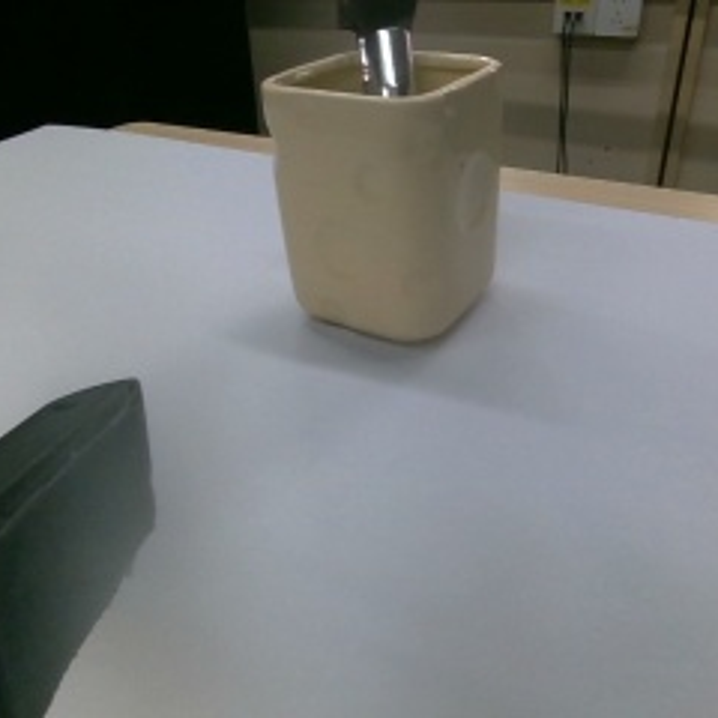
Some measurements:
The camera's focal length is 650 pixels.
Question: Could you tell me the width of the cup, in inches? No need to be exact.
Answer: 4 inches

